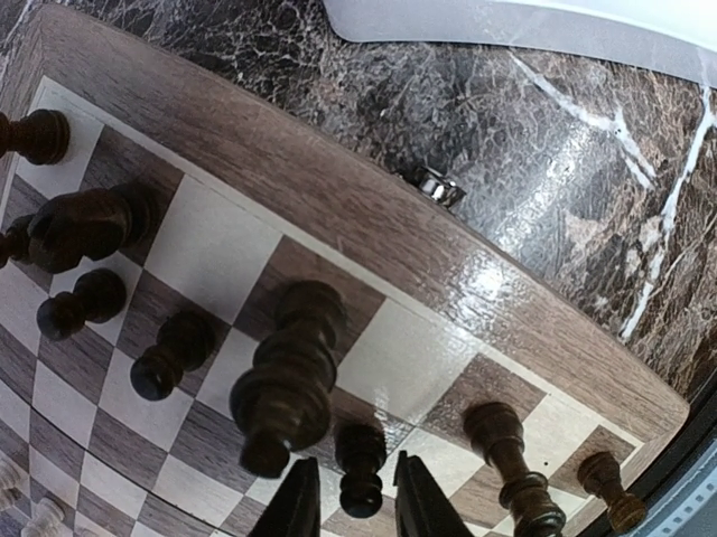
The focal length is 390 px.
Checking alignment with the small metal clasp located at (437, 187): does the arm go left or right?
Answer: right
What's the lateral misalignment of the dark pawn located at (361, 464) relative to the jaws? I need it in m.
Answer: 0.001 metres to the right
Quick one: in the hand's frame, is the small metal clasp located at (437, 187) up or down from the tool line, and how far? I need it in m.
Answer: 0.067 metres up
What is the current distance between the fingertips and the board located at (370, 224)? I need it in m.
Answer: 0.065 metres
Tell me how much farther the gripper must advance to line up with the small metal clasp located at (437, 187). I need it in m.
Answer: 0.038 metres
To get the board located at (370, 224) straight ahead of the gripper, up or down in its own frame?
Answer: up
